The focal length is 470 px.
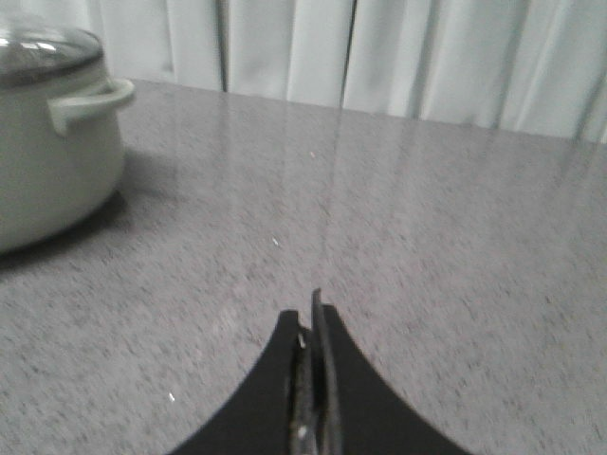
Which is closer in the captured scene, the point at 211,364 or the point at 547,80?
the point at 211,364

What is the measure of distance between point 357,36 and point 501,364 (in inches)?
20.78

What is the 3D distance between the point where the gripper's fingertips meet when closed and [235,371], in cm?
18.6

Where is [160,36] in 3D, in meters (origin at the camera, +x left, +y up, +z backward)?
(0.225, 0.290, -0.757)

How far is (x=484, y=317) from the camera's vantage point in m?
0.35

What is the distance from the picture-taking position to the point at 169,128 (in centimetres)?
61.8

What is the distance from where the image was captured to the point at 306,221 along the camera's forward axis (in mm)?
443

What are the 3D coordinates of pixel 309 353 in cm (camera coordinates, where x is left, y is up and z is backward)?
(-0.2, -2.8, -9.5)

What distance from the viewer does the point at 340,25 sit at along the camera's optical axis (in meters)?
0.69

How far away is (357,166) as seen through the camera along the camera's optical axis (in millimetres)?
560

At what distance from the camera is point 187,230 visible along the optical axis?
413mm

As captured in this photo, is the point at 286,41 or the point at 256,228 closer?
the point at 256,228

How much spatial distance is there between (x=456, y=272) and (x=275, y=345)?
32.7cm

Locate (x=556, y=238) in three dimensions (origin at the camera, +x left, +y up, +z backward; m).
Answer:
(-0.245, -0.021, -0.452)

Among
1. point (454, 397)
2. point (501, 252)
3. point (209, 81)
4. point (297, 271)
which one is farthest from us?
point (209, 81)

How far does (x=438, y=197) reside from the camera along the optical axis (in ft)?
1.66

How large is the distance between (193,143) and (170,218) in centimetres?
17.8

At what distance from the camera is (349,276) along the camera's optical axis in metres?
0.38

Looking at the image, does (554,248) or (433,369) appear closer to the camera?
(433,369)

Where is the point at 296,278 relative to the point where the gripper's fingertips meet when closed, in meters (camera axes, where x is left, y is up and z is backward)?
(0.006, -0.017, -0.251)

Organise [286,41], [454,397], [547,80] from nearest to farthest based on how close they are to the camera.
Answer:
[454,397] → [547,80] → [286,41]

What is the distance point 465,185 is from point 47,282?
0.43 meters

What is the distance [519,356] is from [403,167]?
0.30m

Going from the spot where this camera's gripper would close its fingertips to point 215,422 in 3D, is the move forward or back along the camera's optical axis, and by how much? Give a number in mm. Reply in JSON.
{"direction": "back", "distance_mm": 47}

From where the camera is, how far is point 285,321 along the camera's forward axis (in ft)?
0.34

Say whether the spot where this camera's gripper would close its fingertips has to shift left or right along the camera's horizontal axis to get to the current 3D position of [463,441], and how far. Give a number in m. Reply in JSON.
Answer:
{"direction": "right", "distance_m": 0.087}

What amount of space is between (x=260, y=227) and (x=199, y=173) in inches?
4.95
